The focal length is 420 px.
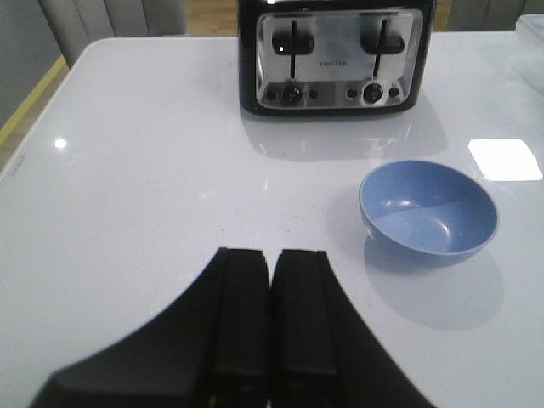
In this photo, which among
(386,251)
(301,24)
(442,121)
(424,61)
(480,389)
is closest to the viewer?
(480,389)

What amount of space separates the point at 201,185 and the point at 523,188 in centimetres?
39.7

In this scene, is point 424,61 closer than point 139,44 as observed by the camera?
Yes

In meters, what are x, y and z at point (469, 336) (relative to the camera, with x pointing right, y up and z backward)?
(0.177, -0.136, -0.378)

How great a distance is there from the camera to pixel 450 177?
0.462 metres

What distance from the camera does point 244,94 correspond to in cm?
60.5

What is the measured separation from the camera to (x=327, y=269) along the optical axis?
10.6cm

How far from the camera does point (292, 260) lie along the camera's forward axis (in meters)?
0.110

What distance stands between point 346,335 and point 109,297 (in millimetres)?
380

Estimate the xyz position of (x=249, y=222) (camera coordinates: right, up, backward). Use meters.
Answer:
(-0.027, -0.043, -0.479)

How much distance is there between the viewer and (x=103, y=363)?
6.6 centimetres

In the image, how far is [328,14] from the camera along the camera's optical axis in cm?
52.4

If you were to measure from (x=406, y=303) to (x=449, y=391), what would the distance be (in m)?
0.082

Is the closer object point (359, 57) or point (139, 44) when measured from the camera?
point (359, 57)

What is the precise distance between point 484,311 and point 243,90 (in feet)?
1.333

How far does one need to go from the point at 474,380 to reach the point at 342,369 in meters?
0.345

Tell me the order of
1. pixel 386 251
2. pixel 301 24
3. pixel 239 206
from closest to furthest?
pixel 386 251 → pixel 239 206 → pixel 301 24

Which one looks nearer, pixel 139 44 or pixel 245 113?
pixel 245 113

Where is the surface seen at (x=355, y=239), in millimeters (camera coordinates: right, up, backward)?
(92, -60, -461)

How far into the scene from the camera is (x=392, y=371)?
7.2cm

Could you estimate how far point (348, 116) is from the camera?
2.080 ft

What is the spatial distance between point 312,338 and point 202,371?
0.022 metres

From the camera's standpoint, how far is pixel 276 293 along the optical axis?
9.9 centimetres
